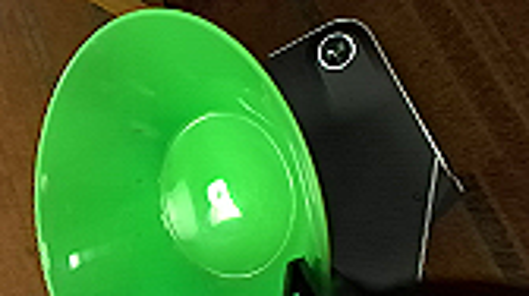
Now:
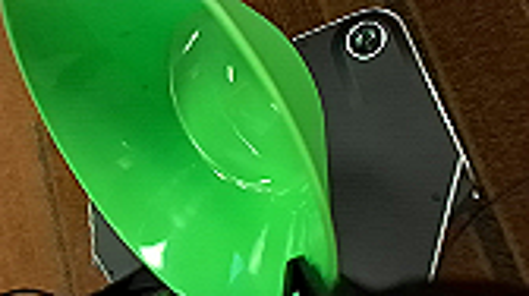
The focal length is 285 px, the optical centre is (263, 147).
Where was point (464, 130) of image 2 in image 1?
[451, 122]
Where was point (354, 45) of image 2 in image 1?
[325, 58]
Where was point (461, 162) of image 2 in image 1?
[437, 161]
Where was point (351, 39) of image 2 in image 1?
[322, 52]
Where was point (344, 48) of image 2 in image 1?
[317, 62]
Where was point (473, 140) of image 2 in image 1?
[461, 131]
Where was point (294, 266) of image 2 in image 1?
on the gripper
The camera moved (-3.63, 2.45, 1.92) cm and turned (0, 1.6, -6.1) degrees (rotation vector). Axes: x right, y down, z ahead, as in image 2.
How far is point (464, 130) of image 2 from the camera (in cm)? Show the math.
Match in image 1: (451, 122)
Lens distortion: small
Corrected for the turn = (451, 122) rotated by (0, -1.6, 6.1) degrees = (441, 142)
Disparity in x = 441 - 464 = -23 px
Pixels from centre = 441 - 263 = 178 px
Depth = (focal length · move right - pixels from centre · move ahead) / disparity = (285 · (-3.63) - 178 · 1.92) / (-23) = (-1034.55 - 341.76) / (-23) = -1376.31 / (-23) = 59.8 cm
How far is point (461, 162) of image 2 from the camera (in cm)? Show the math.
Match in image 1: (437, 161)
Lens distortion: small
Corrected for the turn = (437, 161) rotated by (0, -1.6, 6.1) degrees = (424, 178)
Disparity in x = 424 - 461 = -37 px
Pixels from centre = 424 - 263 = 161 px
Depth = (focal length · move right - pixels from centre · move ahead) / disparity = (285 · (-3.63) - 161 · 1.92) / (-37) = (-1034.55 - 309.12) / (-37) = -1343.67 / (-37) = 36.3 cm
